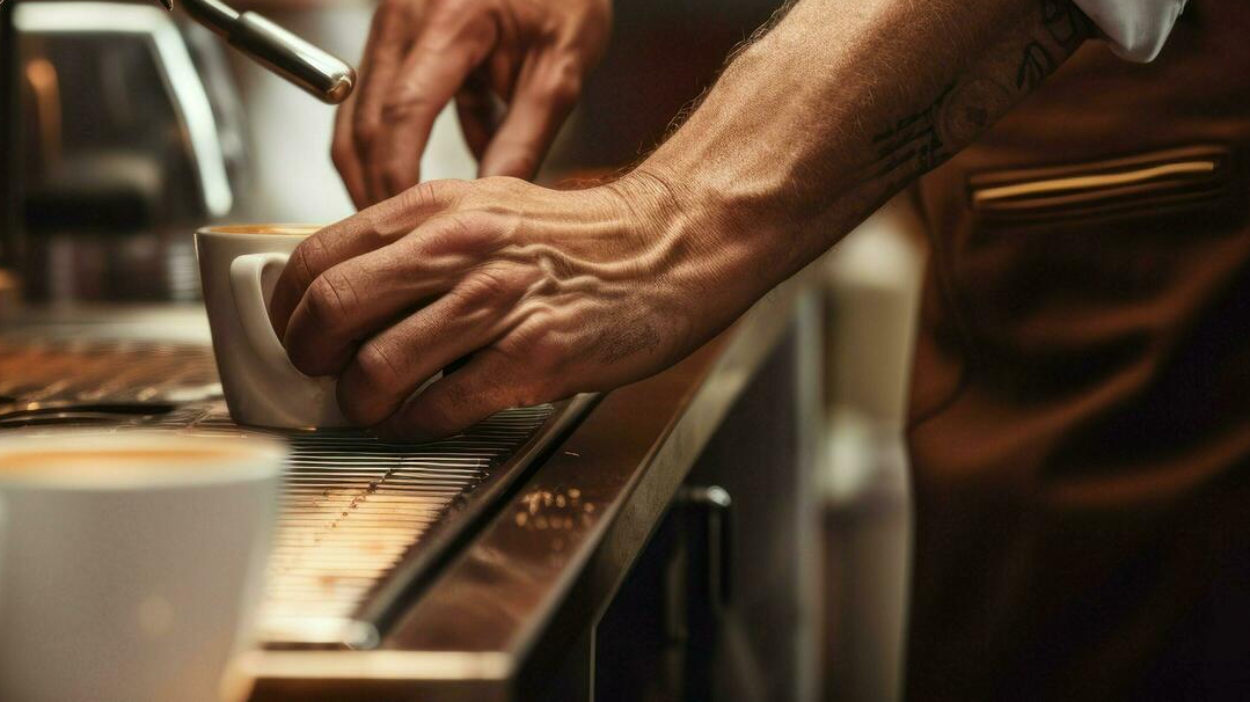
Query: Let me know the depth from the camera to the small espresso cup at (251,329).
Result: 103.6 cm.
